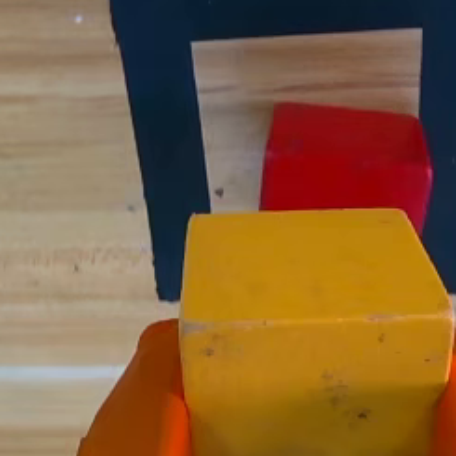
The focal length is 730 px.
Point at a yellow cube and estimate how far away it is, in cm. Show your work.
Position in the image: (315, 350)
Edges: (181, 362), (451, 354)
Apparent size = √((451 − 181)² + (362 − 354)²) = 270 px
Real size ≈ 4.5 cm
Distance = focal length × real size / apparent size = 730 × 4.5 / 270 = 12.2 cm
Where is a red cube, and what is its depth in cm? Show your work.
Position in the image: (347, 164)
Edges: (265, 151), (432, 175)
Apparent size = √((432 − 265)² + (175 − 151)²) = 169 px
Real size ≈ 4.0 cm
Distance = focal length × real size / apparent size = 730 × 4.0 / 169 = 17.3 cm
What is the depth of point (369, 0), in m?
0.19
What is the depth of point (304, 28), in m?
0.19
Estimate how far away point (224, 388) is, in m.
0.12
